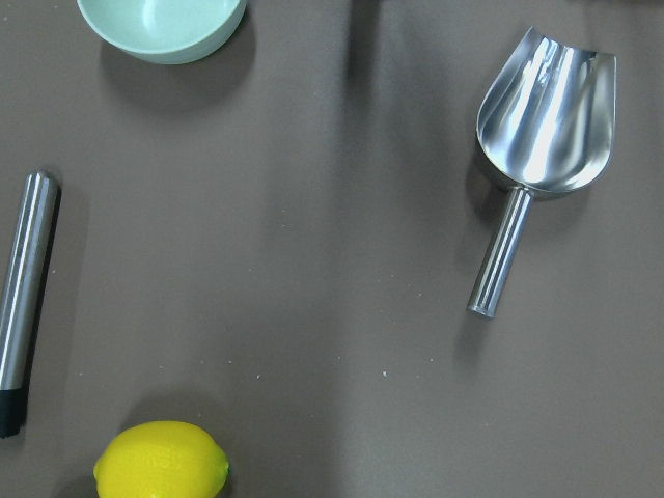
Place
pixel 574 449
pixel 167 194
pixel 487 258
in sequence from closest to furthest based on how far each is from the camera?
pixel 487 258, pixel 574 449, pixel 167 194

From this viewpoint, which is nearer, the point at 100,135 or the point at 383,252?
the point at 383,252

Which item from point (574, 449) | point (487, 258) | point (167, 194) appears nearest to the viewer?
point (487, 258)

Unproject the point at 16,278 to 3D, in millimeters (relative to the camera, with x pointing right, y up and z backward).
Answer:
(-246, -24, -371)

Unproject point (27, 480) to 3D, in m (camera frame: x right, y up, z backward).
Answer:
(-0.237, -0.181, -0.369)

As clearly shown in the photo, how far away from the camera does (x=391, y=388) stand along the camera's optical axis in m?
0.362

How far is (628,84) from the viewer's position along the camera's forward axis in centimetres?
38.2

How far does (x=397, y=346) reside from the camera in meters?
0.366

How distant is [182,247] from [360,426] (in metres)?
0.198

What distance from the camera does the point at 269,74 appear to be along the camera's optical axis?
402 millimetres

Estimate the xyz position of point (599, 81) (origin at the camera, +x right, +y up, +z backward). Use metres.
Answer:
(0.199, 0.124, -0.359)

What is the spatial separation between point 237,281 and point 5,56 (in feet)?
0.955

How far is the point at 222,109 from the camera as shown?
40.0 cm

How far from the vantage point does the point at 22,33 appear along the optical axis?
1.384 feet

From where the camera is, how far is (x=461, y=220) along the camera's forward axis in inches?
14.78

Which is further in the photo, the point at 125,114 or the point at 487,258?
the point at 125,114

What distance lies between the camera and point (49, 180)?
15.17 inches

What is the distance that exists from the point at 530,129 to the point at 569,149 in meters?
0.031

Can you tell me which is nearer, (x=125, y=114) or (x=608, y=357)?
(x=608, y=357)

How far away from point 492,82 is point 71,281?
1.240ft

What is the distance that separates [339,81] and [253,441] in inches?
11.57

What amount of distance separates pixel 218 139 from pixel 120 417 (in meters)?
0.233

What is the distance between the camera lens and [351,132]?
0.391 metres
